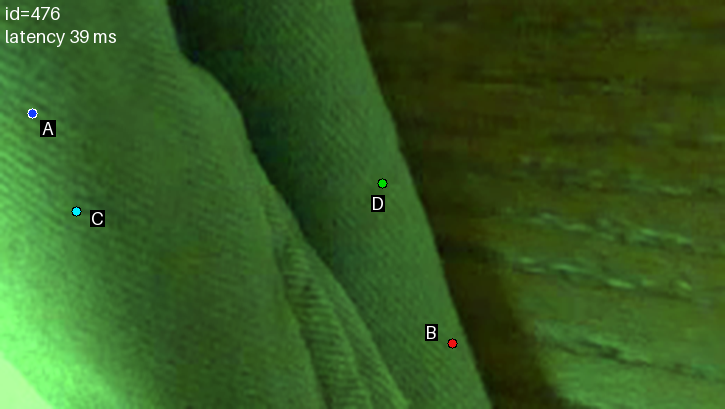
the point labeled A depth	7.1 cm.
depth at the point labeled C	7.4 cm.
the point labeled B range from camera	9.2 cm.
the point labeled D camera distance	8.7 cm.
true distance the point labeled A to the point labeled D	3.3 cm.
